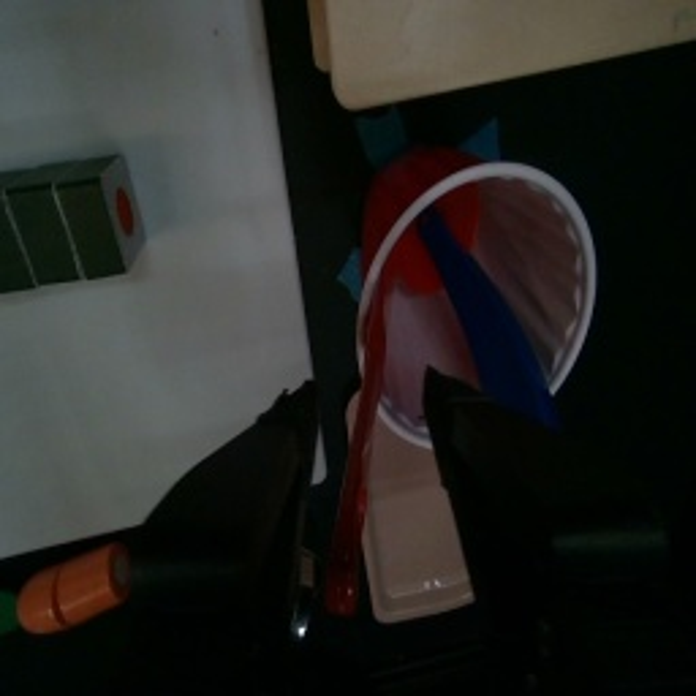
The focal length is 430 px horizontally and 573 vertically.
A string stretched from the spot at [360, 202] to the spot at [602, 308] would measure 20.4 cm.
A string stretched from the spot at [58, 270] to the spot at [392, 161] would measure 18.6 cm.
A string stretched from the spot at [311, 642] to the spot at [376, 183] would measure 36.0 cm.
The distance between the lens and the spot at [376, 183] is 24.6 cm.
